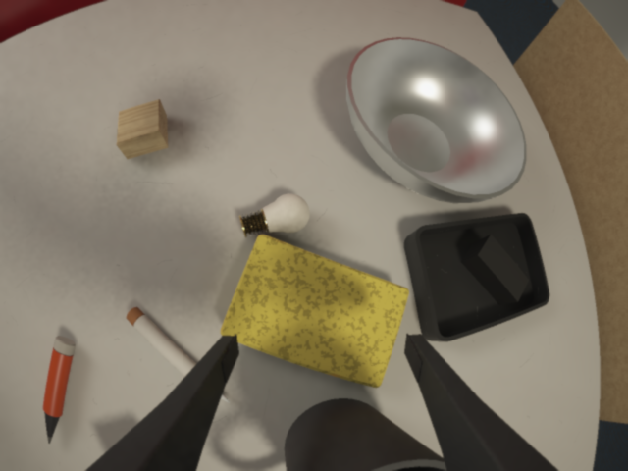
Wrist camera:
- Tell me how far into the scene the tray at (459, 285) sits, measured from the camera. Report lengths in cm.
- 22 centimeters
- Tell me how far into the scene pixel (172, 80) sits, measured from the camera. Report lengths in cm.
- 25 centimeters
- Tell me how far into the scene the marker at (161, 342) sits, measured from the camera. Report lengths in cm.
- 18 centimeters
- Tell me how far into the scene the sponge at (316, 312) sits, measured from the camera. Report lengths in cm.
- 18 centimeters
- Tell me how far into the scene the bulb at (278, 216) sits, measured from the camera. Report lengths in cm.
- 20 centimeters
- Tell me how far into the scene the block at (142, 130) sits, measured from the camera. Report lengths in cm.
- 20 centimeters
